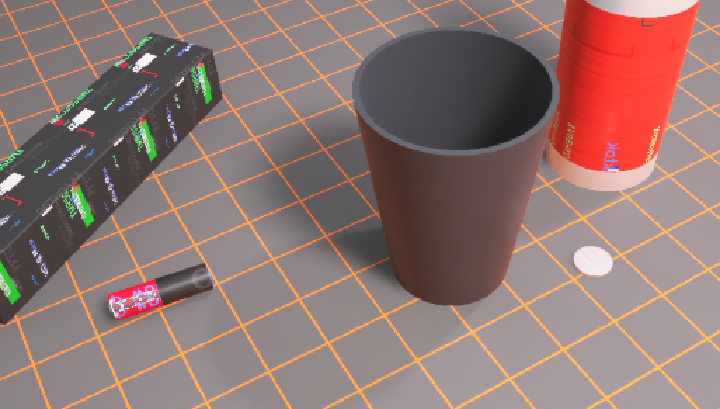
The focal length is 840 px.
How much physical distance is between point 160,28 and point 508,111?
12.13 inches

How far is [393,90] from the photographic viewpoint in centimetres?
39.9

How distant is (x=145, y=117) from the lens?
1.583ft

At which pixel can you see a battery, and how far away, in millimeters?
[159, 291], 423 millimeters

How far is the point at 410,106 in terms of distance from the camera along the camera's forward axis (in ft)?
1.346

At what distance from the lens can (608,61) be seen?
41.2 centimetres

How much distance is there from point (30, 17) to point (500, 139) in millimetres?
389

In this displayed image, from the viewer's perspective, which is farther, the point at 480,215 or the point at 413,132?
the point at 413,132

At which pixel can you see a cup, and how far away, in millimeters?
(454, 193), 349 millimeters

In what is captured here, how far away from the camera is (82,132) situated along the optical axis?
47.2 centimetres

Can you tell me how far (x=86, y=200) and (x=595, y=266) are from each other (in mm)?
273

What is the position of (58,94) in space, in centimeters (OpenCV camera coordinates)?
(-19.6, -7.1, 56.1)

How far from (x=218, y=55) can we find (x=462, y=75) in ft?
0.769

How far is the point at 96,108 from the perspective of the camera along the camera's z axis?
19.15 inches

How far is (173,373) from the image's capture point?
403 millimetres

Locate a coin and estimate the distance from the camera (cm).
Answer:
(592, 262), 43.3 cm

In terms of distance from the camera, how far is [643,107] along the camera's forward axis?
429mm

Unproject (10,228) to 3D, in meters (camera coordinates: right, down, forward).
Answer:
(-0.172, 0.012, 0.423)
